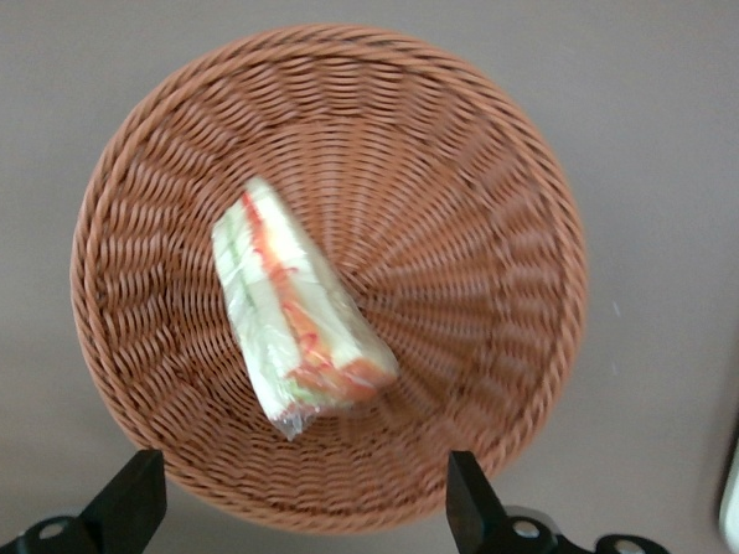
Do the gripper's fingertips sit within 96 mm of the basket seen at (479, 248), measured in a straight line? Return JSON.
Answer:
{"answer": false}
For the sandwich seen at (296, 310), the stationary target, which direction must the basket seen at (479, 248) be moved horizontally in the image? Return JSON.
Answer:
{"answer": "left"}
